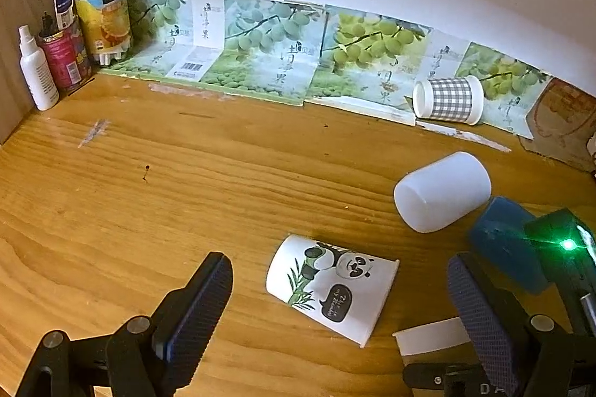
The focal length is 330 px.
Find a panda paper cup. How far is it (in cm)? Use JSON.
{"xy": [331, 288], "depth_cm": 21.0}
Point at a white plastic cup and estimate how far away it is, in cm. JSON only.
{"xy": [440, 191], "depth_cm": 29.5}
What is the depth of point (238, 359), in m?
0.214
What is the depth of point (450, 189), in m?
0.299
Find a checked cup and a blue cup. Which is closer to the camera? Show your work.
Checked cup: pixel (449, 100), depth ≈ 40.5 cm
Blue cup: pixel (505, 240), depth ≈ 27.6 cm
Depths: 27.6 < 40.5
Closer: blue cup
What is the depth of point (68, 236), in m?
0.241
